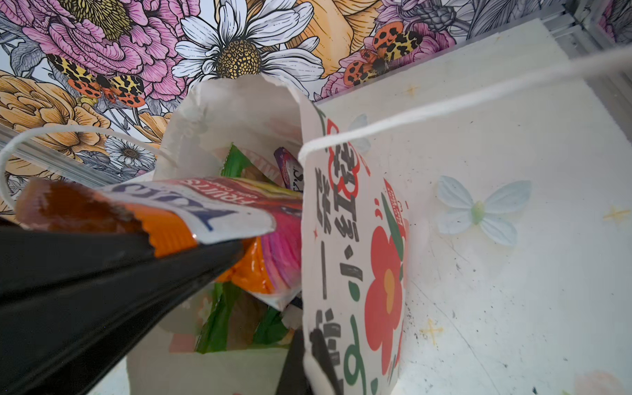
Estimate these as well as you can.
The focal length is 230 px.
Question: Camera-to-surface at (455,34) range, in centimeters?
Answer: 45.6cm.

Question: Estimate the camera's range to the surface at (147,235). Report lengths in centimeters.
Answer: 6.2cm.

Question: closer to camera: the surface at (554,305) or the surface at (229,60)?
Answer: The surface at (554,305).

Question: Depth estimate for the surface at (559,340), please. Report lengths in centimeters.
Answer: 24.0cm.

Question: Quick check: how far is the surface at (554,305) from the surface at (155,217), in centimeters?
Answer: 36.8cm.

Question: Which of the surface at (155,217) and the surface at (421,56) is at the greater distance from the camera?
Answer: The surface at (421,56).

